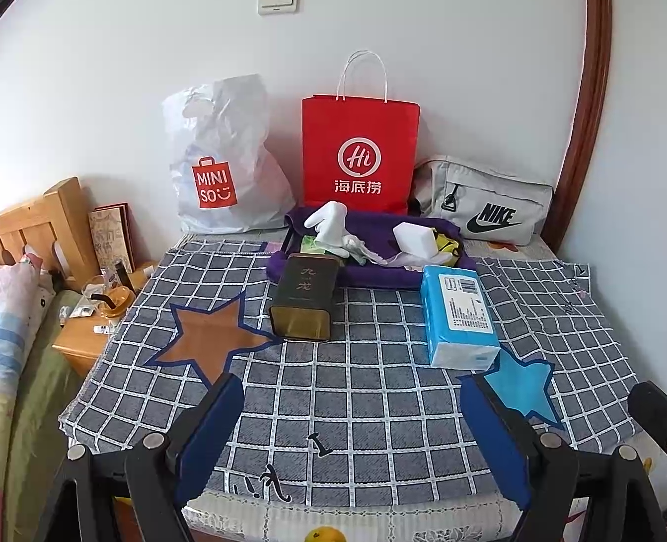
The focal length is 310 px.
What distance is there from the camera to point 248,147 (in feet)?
1.65

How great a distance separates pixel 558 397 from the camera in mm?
315

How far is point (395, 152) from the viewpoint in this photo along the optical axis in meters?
0.57

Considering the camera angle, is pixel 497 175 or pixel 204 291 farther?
pixel 497 175

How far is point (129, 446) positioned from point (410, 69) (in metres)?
0.83

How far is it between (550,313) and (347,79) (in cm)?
63.8

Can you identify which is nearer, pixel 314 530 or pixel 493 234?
pixel 314 530

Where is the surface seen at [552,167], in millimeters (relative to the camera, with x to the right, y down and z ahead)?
(617, -313, 674)

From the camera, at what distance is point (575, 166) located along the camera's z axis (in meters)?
0.62

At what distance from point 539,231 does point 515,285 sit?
410mm

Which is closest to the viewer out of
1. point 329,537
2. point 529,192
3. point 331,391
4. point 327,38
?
point 329,537

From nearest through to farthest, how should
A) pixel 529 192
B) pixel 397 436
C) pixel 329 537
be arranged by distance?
pixel 329 537 → pixel 397 436 → pixel 529 192

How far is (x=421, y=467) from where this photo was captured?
10.47 inches

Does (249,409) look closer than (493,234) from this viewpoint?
Yes

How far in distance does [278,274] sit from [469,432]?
0.36 metres

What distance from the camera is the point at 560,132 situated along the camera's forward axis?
61.1 cm

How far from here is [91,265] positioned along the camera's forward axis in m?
0.76

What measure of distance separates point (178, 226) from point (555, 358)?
946mm

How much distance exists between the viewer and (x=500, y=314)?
1.501 ft

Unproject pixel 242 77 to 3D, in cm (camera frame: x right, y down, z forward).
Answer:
(-15.8, -32.8, 42.6)

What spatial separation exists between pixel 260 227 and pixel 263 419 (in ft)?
1.33

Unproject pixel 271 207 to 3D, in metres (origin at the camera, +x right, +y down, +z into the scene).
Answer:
(-0.125, -0.130, 0.604)

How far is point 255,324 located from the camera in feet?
1.41
